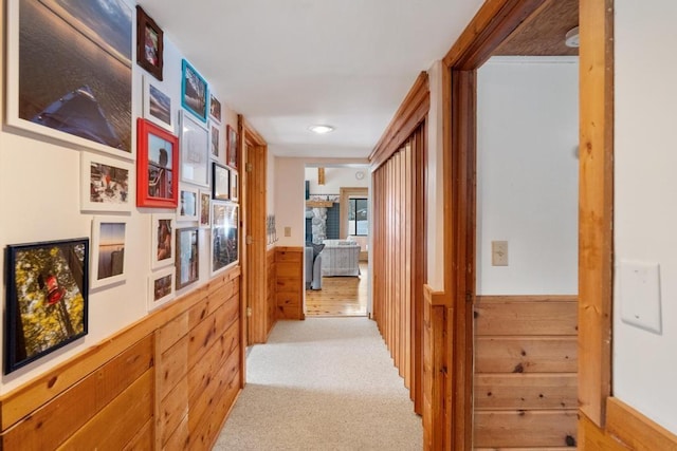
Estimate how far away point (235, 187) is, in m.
2.322
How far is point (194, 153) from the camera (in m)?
1.648
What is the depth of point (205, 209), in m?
1.801
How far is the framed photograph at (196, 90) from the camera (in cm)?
167.2
